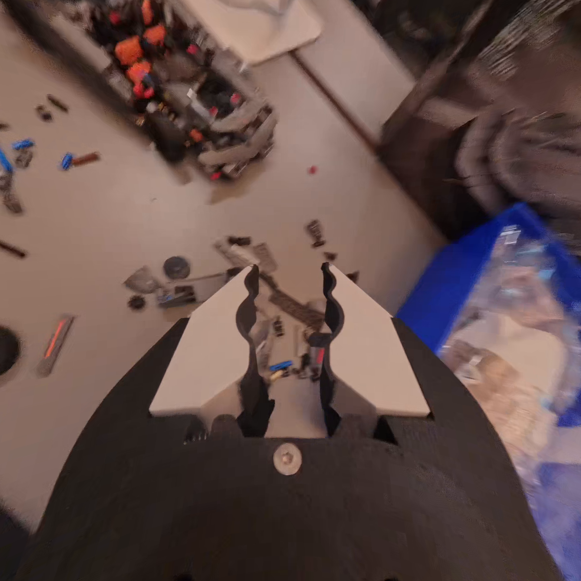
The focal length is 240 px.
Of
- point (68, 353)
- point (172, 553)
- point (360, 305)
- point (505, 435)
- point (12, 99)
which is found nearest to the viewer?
point (172, 553)

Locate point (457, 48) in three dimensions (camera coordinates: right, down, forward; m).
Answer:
(0.160, -0.233, 0.234)

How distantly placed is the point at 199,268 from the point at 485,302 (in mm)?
257

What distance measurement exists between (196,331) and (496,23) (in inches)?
12.65

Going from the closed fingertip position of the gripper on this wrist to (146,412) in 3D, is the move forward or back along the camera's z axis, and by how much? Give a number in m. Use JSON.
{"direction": "back", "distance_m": 0.091}

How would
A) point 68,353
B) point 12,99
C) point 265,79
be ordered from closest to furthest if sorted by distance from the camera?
point 68,353
point 12,99
point 265,79

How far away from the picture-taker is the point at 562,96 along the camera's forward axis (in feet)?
0.638

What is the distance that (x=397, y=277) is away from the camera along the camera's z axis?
0.312m

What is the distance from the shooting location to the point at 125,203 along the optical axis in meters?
0.234

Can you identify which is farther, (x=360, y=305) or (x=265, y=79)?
(x=265, y=79)

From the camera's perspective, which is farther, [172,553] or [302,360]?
[302,360]

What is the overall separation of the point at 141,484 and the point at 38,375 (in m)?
0.225

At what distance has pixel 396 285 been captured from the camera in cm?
30.9

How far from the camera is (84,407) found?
0.196 metres

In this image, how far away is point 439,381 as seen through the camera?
2.74 inches

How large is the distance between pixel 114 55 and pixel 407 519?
0.370 meters

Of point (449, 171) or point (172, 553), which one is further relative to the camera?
point (449, 171)

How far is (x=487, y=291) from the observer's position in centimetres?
20.3

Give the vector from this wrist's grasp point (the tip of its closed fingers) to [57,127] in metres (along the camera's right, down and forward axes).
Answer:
(-0.220, -0.139, 0.077)

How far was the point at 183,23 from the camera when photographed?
241mm

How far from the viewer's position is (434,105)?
0.844 feet

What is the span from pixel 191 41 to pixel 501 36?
281mm

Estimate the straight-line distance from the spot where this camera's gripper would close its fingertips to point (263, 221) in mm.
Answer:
140

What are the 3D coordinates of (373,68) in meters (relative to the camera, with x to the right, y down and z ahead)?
(0.128, -0.345, 0.378)

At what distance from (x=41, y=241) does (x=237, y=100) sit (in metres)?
0.218

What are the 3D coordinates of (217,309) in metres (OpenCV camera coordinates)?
(-0.029, 0.007, 0.096)

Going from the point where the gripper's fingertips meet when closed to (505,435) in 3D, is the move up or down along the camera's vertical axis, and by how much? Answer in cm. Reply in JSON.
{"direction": "down", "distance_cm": 11.5}
